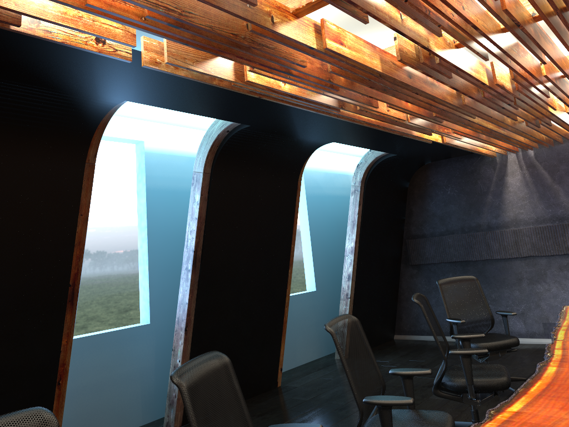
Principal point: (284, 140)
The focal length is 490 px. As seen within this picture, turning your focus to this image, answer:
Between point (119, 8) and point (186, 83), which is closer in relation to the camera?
point (119, 8)

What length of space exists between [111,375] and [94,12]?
440 centimetres

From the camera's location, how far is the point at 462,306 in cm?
570

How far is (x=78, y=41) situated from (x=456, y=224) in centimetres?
733

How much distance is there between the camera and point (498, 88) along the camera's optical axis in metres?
4.38

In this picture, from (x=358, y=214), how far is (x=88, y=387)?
446cm

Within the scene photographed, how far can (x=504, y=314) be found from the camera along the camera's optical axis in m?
5.50

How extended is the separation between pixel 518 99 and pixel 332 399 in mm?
3927

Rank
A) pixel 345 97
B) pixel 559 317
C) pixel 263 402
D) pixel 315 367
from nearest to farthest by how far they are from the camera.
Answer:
pixel 345 97, pixel 559 317, pixel 263 402, pixel 315 367

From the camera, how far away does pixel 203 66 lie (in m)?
3.26

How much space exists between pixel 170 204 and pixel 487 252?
5216 mm

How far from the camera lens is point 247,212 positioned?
19.3ft

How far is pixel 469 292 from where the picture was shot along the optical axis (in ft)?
19.1

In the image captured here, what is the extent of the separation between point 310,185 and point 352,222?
126 centimetres

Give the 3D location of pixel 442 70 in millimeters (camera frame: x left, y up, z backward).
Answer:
(-1218, 535, -3755)

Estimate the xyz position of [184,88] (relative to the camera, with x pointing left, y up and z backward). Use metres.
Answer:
(0.79, 0.41, -3.86)

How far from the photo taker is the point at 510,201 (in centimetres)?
792

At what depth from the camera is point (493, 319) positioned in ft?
18.7

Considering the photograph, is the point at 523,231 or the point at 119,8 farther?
the point at 523,231

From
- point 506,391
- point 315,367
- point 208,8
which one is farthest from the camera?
point 315,367

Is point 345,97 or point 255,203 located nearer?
point 345,97

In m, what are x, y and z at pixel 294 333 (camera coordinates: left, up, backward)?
(-0.15, -3.03, -7.63)

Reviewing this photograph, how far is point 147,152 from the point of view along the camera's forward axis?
20.6 feet
